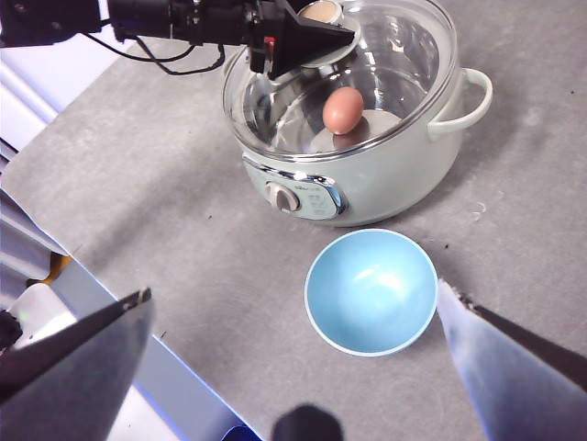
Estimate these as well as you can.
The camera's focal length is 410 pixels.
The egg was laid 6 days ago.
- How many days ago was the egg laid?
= 6 days ago
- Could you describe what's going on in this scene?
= A pale cooking pot with a control knob sits on a grey tabletop, with a reddish-brown egg visible at it and a light blue bowl nearby. A black robotic arm reaches in from the upper left and holds a lid-like object over the pot. Two gripper fingers show at the lower left and right edges of the view.
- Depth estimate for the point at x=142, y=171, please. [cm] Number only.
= 63.7
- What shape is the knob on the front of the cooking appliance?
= Round
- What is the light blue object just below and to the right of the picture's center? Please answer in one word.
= Bowl
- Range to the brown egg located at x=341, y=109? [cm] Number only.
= 45.2
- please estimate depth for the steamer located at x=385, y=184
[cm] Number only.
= 39.2
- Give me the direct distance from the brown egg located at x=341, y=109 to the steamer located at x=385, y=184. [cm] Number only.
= 11.1
